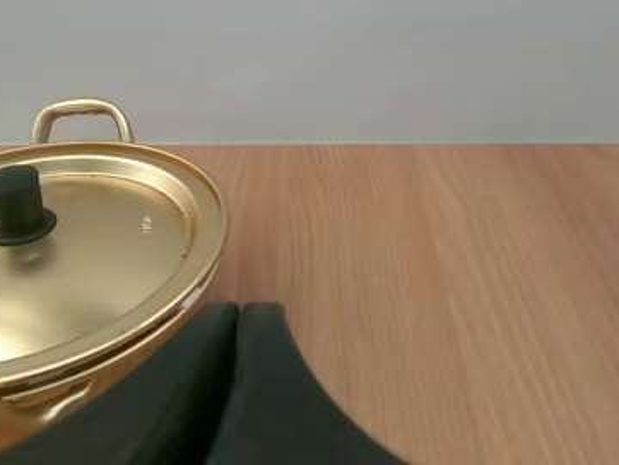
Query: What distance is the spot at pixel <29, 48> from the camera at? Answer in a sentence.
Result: The spot at pixel <29, 48> sits 46.2 cm from the camera.
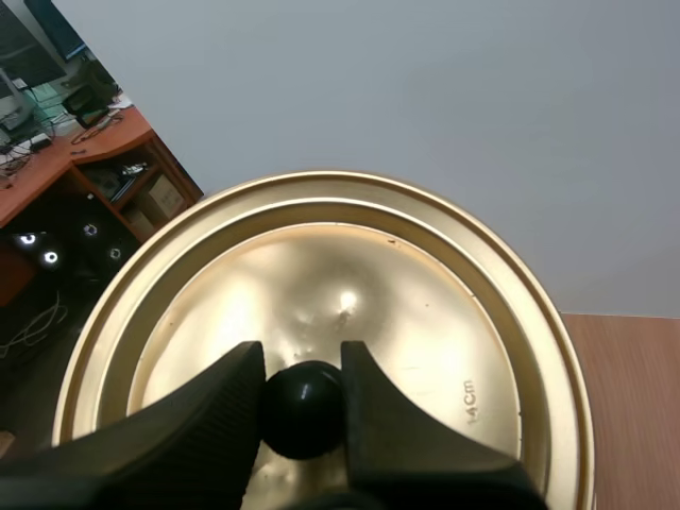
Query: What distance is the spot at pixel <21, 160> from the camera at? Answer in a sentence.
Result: The spot at pixel <21, 160> sits 205.1 cm from the camera.
